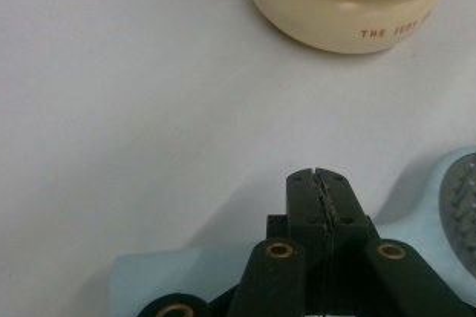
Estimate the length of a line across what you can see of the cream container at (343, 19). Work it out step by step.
True span ≈ 7.5 cm
Edge pixels: (271, 22), (421, 22)
Span in the image = 421 - 271 = 150 px
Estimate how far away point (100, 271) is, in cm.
11.3
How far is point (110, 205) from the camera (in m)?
0.124
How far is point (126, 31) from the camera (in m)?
0.163
